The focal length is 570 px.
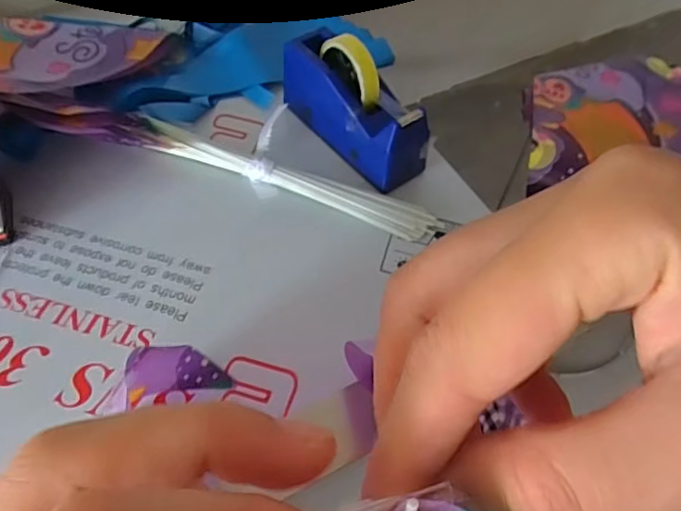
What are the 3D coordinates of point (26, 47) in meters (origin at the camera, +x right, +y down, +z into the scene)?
(-0.404, -0.267, 0.729)

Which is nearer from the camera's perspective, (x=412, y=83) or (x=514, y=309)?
(x=514, y=309)

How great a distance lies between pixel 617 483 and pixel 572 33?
1.948 m

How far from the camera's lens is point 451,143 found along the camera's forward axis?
1583mm

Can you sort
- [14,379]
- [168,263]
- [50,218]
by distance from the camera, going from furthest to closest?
[50,218] > [168,263] > [14,379]

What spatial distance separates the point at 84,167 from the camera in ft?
2.405

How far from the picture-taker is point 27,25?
75.8 cm

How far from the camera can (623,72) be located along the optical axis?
899mm

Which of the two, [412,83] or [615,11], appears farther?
[615,11]

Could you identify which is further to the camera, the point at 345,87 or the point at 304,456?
the point at 345,87

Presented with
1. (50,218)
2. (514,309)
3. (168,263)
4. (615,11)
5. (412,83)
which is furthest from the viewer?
(615,11)

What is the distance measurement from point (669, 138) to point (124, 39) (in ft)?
2.588

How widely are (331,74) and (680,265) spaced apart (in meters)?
0.616

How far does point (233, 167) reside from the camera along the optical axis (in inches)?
26.58

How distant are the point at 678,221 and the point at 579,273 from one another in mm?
17

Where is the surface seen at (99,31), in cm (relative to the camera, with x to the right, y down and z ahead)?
(-32.7, -30.4, 77.1)

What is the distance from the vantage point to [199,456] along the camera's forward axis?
10.1 centimetres

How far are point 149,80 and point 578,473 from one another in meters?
0.787

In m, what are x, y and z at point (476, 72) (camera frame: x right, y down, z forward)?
(0.380, -0.512, 1.590)

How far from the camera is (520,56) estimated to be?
1640mm

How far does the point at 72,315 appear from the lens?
1.853ft

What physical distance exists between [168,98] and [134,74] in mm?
63

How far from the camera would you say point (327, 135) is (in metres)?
0.705
